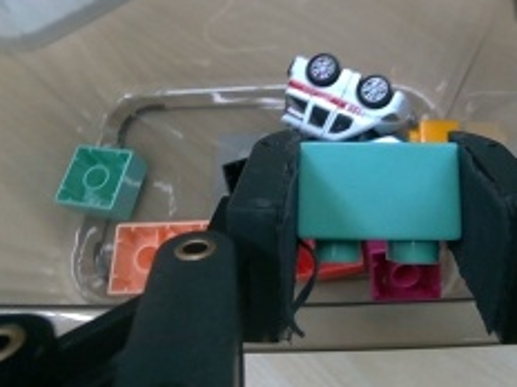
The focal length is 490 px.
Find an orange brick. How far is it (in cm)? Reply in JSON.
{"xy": [134, 256], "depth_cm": 22.4}
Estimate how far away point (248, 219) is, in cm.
7.2
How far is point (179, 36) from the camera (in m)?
0.309
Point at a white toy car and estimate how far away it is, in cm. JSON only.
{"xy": [342, 98], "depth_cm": 23.4}
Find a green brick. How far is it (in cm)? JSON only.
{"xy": [99, 179], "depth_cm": 24.4}
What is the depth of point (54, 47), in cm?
30.9
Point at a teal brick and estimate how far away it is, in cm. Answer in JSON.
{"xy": [377, 192], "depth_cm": 9.1}
